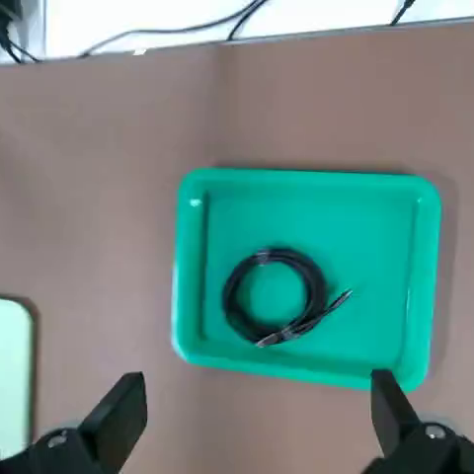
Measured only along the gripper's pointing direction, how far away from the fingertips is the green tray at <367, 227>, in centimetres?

33.8

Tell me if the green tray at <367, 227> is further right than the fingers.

Yes

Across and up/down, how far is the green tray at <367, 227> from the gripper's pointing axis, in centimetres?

11.6 to the right, 3.0 up

